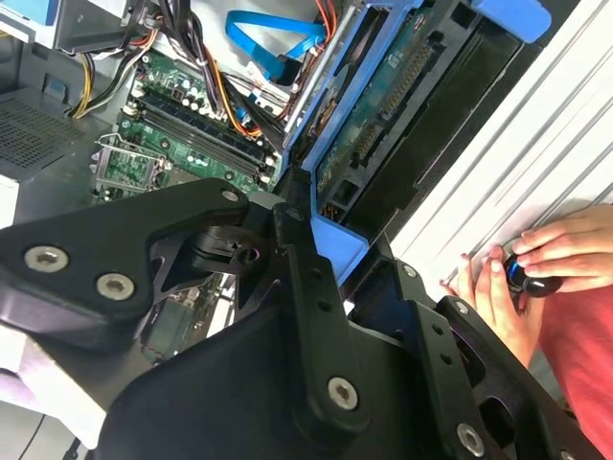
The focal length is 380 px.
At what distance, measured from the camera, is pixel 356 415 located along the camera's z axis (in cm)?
6.3

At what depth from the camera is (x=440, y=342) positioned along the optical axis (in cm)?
9.0

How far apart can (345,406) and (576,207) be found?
511mm

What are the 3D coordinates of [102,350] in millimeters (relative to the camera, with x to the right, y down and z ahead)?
(-36, 22, 67)

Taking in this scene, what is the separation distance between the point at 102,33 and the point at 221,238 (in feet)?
0.84

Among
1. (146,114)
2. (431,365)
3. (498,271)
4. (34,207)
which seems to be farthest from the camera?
(498,271)

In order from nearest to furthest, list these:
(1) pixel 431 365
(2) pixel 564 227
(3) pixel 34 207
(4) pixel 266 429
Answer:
(4) pixel 266 429
(1) pixel 431 365
(3) pixel 34 207
(2) pixel 564 227

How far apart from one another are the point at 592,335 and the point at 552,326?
0.228 ft

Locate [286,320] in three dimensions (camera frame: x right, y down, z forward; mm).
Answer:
(-4, 20, 81)

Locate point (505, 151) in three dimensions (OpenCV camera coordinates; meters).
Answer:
(0.225, -0.085, 0.424)

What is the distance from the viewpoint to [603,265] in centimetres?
40.4

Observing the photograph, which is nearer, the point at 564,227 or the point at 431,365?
the point at 431,365

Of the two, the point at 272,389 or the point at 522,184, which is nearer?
the point at 272,389

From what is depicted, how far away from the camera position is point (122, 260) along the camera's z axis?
0.07 meters

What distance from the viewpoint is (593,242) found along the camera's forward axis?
1.322 ft

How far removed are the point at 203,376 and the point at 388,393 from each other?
39 mm

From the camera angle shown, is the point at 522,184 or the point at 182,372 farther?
the point at 522,184

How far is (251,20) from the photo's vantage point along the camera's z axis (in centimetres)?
25.5

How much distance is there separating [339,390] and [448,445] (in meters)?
0.02

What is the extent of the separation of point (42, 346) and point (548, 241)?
0.49 m

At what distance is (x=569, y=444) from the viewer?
8.3cm

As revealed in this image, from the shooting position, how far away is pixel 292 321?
0.08 m

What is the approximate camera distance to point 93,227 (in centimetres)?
7.8
